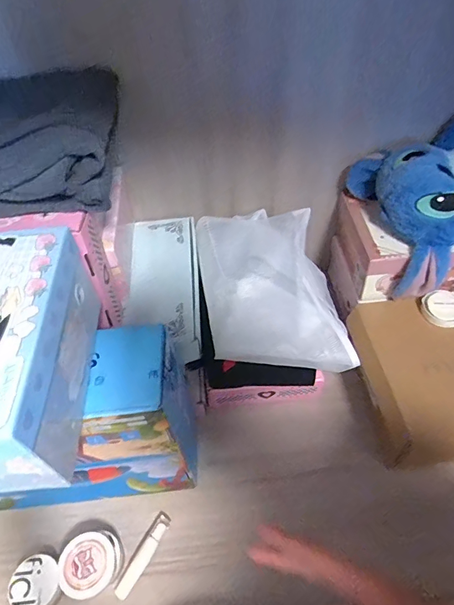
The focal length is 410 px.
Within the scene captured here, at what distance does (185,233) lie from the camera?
2.292 ft

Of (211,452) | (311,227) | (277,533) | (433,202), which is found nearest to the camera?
(277,533)

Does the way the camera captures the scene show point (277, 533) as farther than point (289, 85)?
No

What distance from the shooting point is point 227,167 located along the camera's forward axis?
68.2cm

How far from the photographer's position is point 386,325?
2.102 ft

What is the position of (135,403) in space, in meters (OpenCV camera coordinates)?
(-0.089, 0.098, 0.402)

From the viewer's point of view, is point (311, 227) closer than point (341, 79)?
No

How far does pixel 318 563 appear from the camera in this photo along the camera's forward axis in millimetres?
319

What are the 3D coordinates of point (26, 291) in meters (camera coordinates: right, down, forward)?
(-0.162, -0.009, 0.335)

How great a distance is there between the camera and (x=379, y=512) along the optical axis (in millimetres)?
588

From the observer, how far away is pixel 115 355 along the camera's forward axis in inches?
17.00

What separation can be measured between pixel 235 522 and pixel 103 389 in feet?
1.007

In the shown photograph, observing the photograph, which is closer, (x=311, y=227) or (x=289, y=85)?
(x=289, y=85)

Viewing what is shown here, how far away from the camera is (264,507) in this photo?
58.2cm

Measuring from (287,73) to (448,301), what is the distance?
0.415 m

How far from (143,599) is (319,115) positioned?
0.719m

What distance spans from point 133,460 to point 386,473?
369 millimetres

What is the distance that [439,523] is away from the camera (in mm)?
578

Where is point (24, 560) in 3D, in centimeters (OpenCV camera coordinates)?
(-26.6, 34.0, 54.5)

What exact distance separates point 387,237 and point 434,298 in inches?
4.71

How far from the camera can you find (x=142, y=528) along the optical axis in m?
0.590

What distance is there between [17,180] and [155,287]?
25.8 centimetres

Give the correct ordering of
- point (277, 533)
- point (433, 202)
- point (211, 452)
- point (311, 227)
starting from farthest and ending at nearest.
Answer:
point (311, 227)
point (211, 452)
point (433, 202)
point (277, 533)
